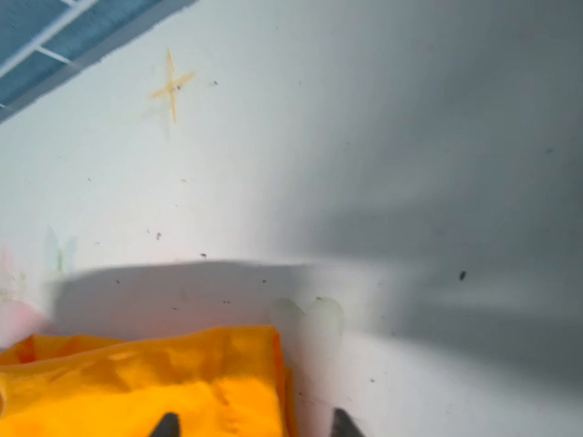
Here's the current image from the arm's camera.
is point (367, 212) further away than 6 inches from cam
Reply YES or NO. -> NO
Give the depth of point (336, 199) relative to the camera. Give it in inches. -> 5.2 inches
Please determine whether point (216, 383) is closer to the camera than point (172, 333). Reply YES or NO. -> YES
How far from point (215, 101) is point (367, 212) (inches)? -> 3.7 inches
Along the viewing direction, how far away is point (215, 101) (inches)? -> 6.3 inches
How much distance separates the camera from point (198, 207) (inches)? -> 6.3 inches
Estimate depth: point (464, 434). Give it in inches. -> 4.2 inches
